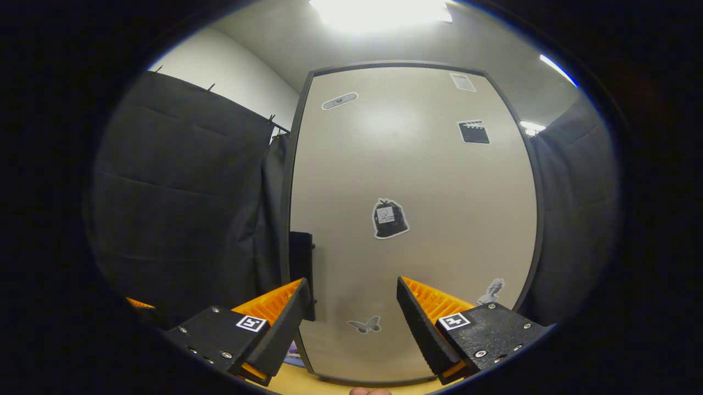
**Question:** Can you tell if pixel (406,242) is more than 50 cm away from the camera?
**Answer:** No

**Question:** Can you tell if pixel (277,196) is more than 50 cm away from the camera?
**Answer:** Yes

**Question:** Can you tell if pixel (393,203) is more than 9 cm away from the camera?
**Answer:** Yes

